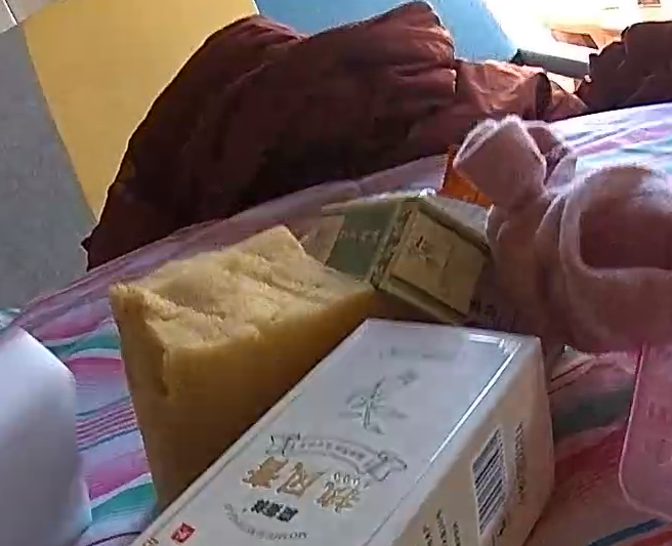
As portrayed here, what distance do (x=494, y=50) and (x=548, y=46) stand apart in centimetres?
9.2

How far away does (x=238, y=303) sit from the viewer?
0.169 metres

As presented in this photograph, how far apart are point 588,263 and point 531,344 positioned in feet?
0.081

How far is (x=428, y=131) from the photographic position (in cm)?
46.8

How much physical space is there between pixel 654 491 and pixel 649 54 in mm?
532

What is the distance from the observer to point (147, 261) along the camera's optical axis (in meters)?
0.455

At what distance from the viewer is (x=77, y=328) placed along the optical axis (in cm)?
38.7

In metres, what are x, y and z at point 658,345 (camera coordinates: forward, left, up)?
(0.134, -0.075, -0.012)

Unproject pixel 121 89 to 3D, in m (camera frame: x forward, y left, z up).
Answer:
(0.971, 0.333, 0.320)

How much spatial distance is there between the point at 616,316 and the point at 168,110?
0.492 m

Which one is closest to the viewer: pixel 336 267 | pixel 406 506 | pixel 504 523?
pixel 406 506

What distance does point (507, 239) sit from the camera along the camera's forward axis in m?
0.173

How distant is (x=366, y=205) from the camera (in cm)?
21.0

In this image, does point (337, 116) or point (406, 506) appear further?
point (337, 116)

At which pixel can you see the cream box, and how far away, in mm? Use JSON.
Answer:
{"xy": [355, 520], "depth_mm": 105}

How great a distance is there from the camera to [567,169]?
0.591 ft

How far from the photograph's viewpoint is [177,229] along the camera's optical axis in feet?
1.754

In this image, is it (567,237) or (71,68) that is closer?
(567,237)
